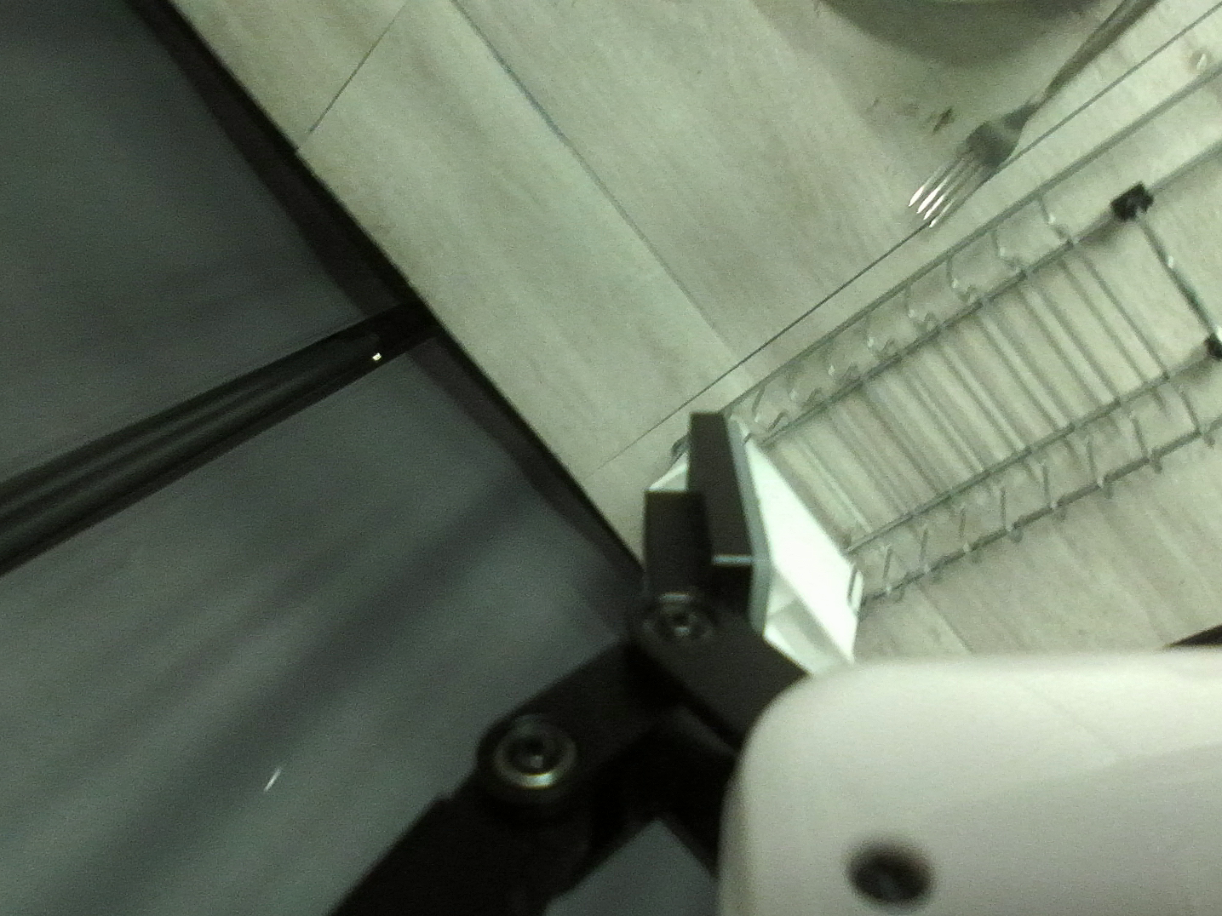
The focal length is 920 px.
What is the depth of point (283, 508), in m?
0.564
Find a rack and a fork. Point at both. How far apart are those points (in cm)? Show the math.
Rack: at (1061, 355), depth ≈ 51.8 cm
Fork: at (987, 148), depth ≈ 49.2 cm
Gap across the image ≈ 12.0 cm
Depth gap = 51.8 - 49.2 = 2.6 cm
Distance = √(gap across the image² + depth gap²) = √(12.0² + 2.6²) = 12.3 cm
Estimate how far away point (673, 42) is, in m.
0.526
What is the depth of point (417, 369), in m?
0.720
